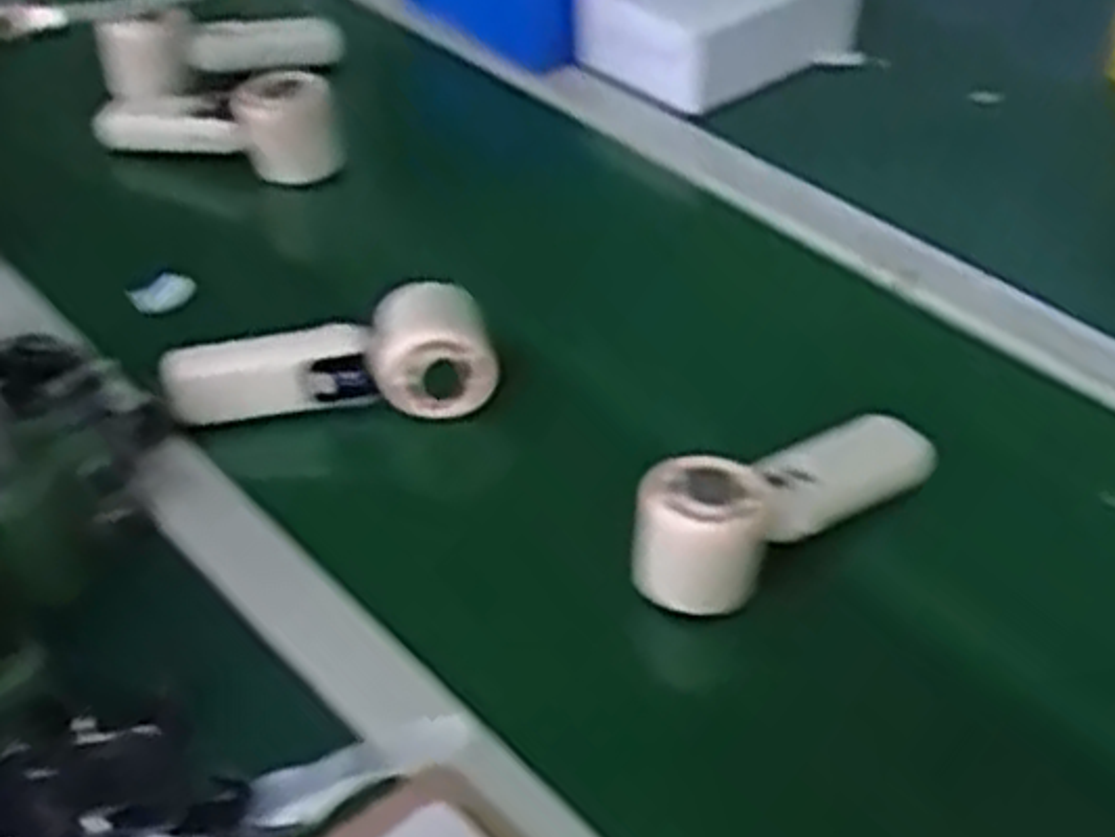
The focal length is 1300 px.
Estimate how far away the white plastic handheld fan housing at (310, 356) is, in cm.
71.1
